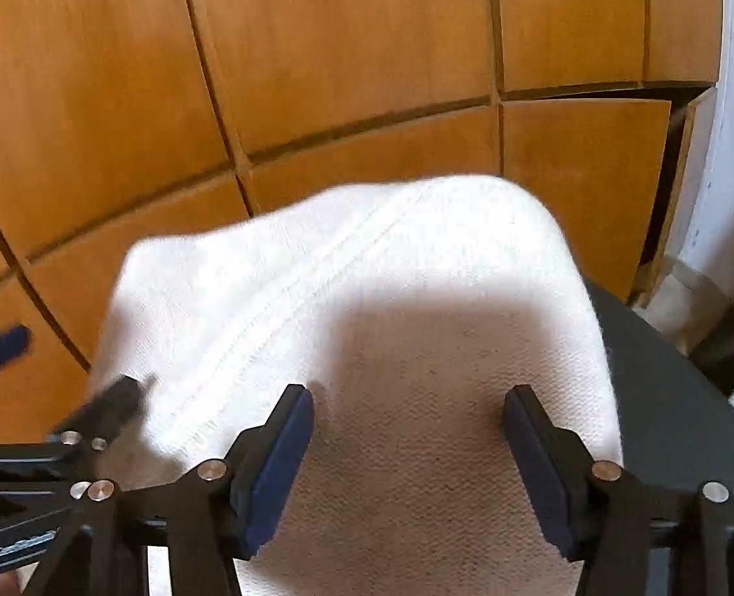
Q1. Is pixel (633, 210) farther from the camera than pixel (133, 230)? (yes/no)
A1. Yes

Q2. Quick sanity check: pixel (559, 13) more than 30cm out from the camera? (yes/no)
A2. Yes

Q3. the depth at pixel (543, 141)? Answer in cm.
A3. 57.1cm

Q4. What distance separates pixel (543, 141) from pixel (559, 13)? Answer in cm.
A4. 22.1cm

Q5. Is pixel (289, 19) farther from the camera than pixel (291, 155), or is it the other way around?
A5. Pixel (291, 155)

